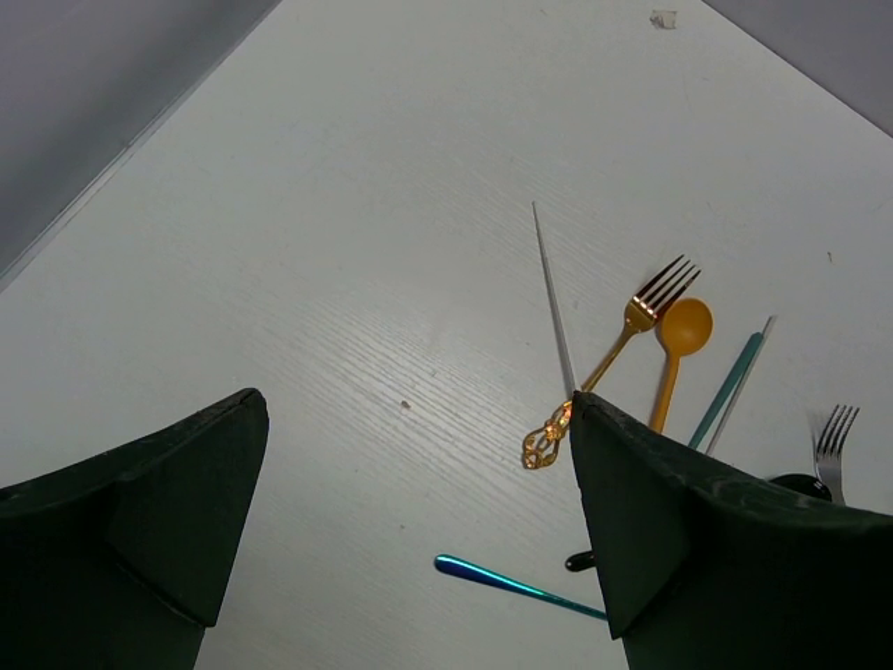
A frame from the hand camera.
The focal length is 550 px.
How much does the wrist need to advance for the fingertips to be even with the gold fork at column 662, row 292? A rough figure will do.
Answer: around 22 centimeters
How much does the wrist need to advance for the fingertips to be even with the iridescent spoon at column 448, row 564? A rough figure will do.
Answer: around 3 centimeters
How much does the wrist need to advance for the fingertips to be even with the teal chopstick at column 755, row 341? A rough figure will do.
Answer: around 20 centimeters
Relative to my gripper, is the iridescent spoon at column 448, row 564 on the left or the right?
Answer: right
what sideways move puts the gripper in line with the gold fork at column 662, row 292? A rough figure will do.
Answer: 18 centimeters to the right
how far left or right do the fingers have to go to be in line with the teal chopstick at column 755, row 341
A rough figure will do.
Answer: 27 centimeters to the right
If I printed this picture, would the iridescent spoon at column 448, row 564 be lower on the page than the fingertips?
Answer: yes
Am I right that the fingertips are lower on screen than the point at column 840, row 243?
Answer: yes
